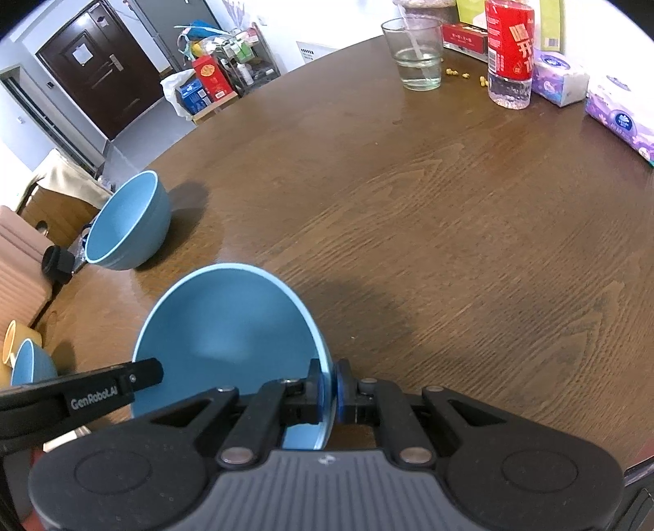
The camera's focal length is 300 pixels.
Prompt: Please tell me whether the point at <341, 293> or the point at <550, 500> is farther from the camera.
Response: the point at <341, 293>

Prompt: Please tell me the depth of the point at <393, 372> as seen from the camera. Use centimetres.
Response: approx. 21.1 cm

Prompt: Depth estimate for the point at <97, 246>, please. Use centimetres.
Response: approx. 32.7 cm

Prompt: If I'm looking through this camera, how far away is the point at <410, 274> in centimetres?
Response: approx. 24.0 cm

